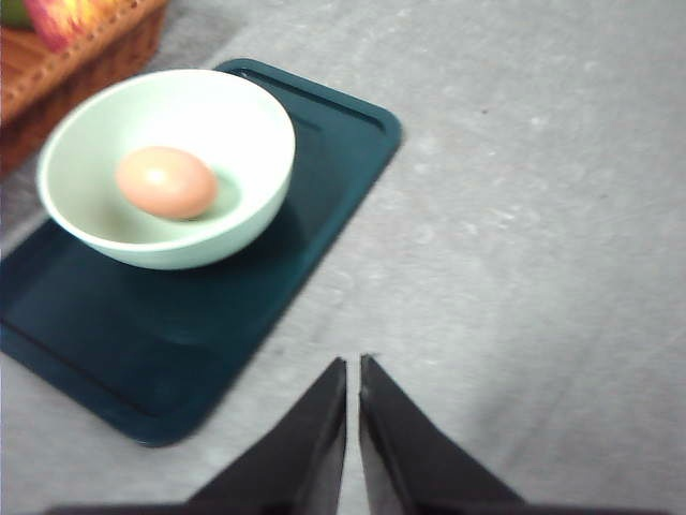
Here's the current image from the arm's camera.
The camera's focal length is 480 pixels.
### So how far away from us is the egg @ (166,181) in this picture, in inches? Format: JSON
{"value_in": 10.7}

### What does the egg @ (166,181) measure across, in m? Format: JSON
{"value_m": 0.040}

